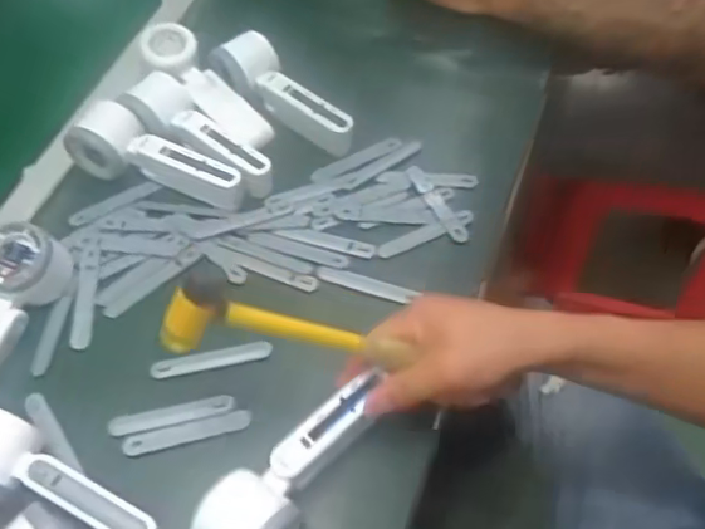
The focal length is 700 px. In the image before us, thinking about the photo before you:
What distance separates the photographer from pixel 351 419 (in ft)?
1.59

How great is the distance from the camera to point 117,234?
62.3 cm

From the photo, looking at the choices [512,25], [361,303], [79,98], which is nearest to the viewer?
[361,303]

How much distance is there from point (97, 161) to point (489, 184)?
0.36 m

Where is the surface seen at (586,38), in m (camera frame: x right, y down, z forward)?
(0.241, -0.233, 0.722)

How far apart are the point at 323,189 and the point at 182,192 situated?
13.0cm

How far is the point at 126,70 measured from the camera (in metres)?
0.70

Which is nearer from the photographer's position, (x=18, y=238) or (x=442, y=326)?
(x=442, y=326)

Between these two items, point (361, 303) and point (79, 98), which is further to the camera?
point (79, 98)

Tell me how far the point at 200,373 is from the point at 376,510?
171 mm

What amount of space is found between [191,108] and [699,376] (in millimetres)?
492

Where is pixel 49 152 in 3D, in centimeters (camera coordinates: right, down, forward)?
(-29.2, -10.8, 67.6)

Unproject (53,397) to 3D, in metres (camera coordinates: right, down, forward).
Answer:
(-0.234, 0.104, 0.552)

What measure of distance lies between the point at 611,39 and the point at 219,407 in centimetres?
52.9

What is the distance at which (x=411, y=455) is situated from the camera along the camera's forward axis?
0.52 metres

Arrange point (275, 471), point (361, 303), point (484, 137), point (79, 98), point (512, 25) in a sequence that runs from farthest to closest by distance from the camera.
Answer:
point (79, 98) > point (512, 25) > point (484, 137) > point (361, 303) > point (275, 471)

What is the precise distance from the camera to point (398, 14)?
78.4 cm

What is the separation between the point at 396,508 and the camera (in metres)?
0.51

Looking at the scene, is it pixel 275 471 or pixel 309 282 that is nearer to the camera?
pixel 275 471

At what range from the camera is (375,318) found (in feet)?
1.95

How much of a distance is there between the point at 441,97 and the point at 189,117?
246 mm

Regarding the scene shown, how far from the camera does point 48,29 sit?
178.6 centimetres

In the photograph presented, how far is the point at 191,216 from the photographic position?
0.63m
